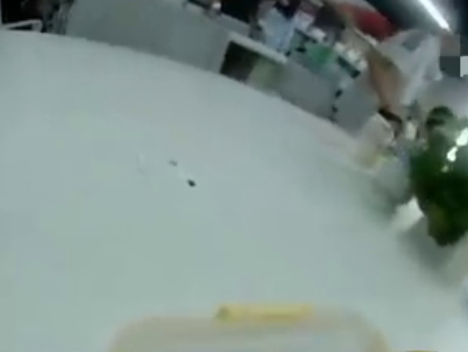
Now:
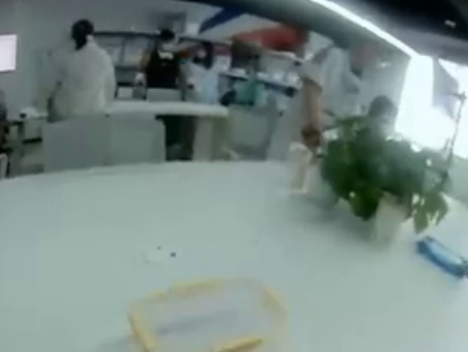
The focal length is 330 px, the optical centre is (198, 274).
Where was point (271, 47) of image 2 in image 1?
[358, 26]
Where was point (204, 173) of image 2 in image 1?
[259, 103]
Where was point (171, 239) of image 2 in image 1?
[197, 160]
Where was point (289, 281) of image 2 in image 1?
[351, 295]
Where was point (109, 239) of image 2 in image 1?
[103, 128]
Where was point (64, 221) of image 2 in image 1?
[53, 89]
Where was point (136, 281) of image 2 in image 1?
[114, 207]
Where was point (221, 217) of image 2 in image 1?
[273, 160]
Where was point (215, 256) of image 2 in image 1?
[255, 211]
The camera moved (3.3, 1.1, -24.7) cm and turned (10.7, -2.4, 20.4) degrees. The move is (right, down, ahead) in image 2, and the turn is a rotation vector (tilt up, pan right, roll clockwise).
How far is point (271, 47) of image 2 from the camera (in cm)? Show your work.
Same point in image 1: (358, 26)
Lens distortion: too large to triangulate
Estimated depth ≈ 450.0 cm
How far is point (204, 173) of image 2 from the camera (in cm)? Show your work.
Same point in image 1: (259, 103)
Lens distortion: too large to triangulate
Estimated depth ≈ 108.6 cm
